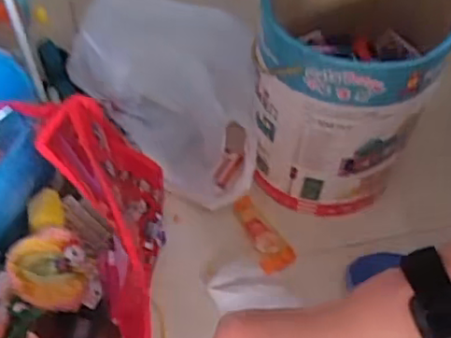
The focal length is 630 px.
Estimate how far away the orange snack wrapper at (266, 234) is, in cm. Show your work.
Edge pixels: (235, 203), (286, 268)
Real size ≈ 11.4 cm
Size in pixels = √((286 - 235)² + (268 - 203)²) = 83 px
Distance = focal length · real size / size in pixels = 630 · 11.4 / 83 = 86.5 cm
